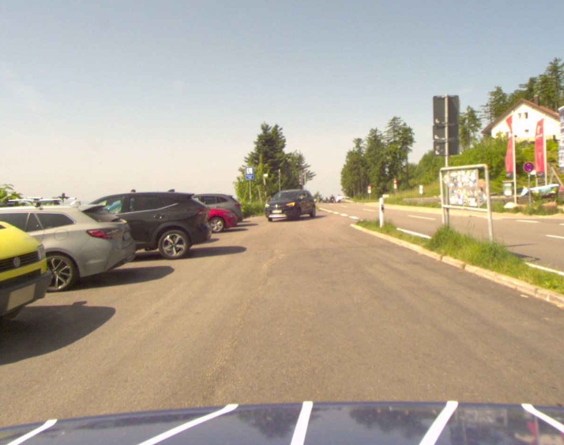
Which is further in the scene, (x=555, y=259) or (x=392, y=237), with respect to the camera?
(x=392, y=237)

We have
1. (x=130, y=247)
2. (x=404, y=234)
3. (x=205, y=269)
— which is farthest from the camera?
(x=404, y=234)

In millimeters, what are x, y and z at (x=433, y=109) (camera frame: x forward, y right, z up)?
(8470, 3159, 2341)

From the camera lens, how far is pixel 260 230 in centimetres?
1789

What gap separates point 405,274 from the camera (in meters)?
8.04

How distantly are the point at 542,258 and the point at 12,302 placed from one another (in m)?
9.43

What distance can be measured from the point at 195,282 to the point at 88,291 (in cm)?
182

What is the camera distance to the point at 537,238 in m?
12.4

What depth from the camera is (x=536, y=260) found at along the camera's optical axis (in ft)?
28.4

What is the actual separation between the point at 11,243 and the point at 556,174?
171ft

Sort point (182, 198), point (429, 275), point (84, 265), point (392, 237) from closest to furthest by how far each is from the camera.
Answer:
point (84, 265) < point (429, 275) < point (182, 198) < point (392, 237)

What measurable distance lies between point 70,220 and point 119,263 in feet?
3.52

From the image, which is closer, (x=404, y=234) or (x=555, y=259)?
(x=555, y=259)

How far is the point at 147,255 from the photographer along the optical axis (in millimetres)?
10303

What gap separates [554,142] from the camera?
56.1m

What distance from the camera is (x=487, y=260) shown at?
715cm

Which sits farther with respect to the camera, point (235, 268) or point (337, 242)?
point (337, 242)

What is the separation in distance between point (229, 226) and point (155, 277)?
8.01m

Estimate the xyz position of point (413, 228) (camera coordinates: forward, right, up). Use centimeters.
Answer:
(1643, 522, -19)

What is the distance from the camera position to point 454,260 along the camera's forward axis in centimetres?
834

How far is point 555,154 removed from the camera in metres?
52.9

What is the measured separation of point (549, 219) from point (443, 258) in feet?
50.7

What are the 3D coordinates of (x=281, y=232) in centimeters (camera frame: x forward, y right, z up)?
(1684, 7, -32)
